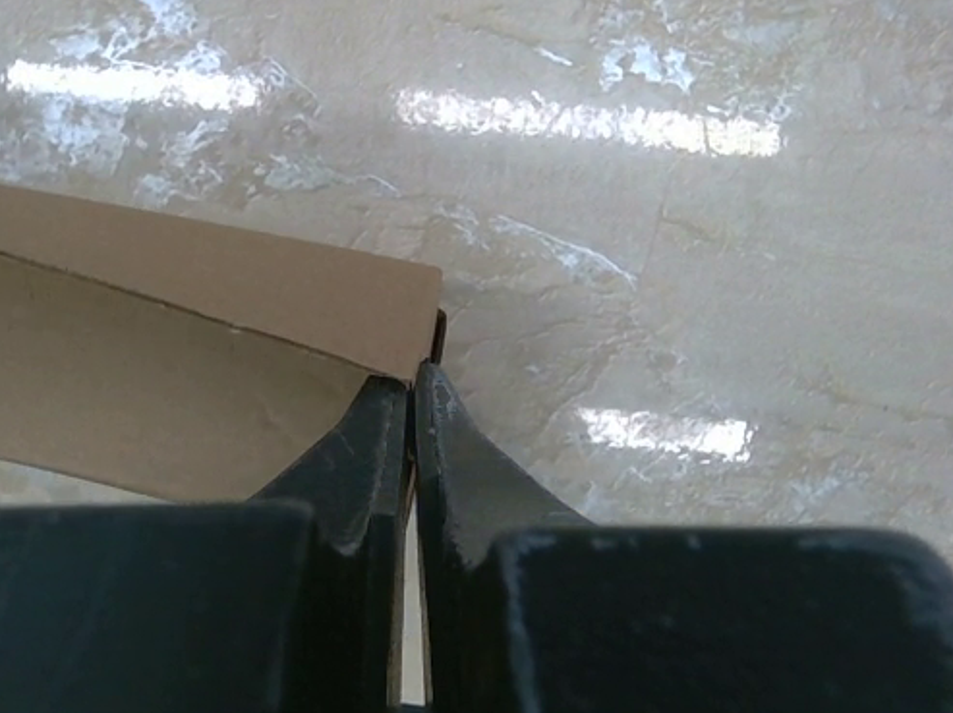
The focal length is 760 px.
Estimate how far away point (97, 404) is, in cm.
17.0
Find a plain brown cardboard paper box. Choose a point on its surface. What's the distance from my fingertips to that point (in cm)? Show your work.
Where the fingertips would meet: at (410, 381), depth ≈ 14.9 cm
Plain brown cardboard paper box: at (39, 327), depth ≈ 16.9 cm
Forward = object depth - fingertip depth = 16.9 - 14.9 = 2.0 cm
Right of the fingertips ≈ -8.3 cm
Down from the fingertips ≈ -1.0 cm
Straight-line distance = √(forward² + right² + down²) = √(2.0² + (-8.3)² + (-1.0)²) = 8.6 cm
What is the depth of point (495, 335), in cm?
25.3
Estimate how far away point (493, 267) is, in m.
0.25
